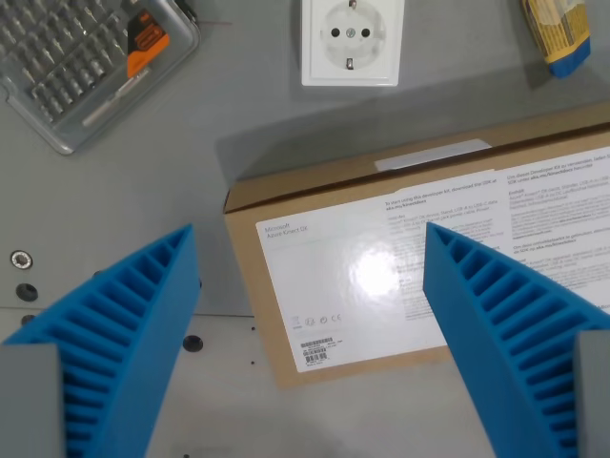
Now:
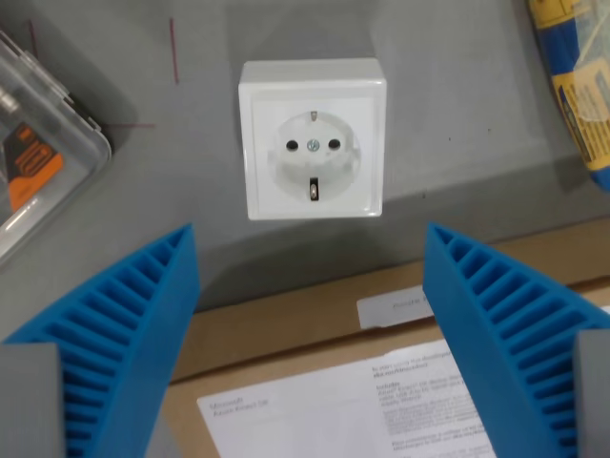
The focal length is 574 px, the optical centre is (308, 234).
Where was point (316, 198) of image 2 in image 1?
[352, 68]
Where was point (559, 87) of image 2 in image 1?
[526, 1]
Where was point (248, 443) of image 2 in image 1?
[290, 262]
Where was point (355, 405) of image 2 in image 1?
[371, 233]
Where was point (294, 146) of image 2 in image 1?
[337, 33]
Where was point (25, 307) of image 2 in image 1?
[120, 168]
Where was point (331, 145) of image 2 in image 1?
[363, 33]
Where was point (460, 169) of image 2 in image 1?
[455, 67]
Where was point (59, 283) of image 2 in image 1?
[148, 149]
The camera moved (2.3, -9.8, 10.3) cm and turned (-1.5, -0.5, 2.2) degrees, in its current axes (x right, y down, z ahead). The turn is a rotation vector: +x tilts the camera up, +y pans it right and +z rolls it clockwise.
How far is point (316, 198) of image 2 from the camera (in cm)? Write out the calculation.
Match in image 1: (352, 68)
Lens distortion: small
Corrected for the turn = (352, 68) rotated by (1.5, 0.5, -2.2) degrees = (351, 50)
Disparity in y = 50 − 198 = -148 px
Pixels from centre = 50 − 234 = -184 px
Depth = (focal length × move down − pixels from centre × move ahead) / disparity = (574 × (-9.8) − (-184) × 10.3) / (-148) = (-5625.2 − (-1895.2)) / (-148) = -3730 / (-148) = 25.2 cm
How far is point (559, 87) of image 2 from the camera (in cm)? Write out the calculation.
Match in image 1: (526, 1)
Lens distortion: small
Corrected for the turn = (526, 1) rotated by (1.5, 0.5, -2.2) degrees = (525, -26)
Disparity in y = -26 − 87 = -113 px
Pixels from centre = -26 − 234 = -260 px
Depth = (focal length × move down − pixels from centre × move ahead) / disparity = (574 × (-9.8) − (-260) × 10.3) / (-113) = (-5625.2 − (-2678)) / (-113) = -2947.2 / (-113) = 26.1 cm
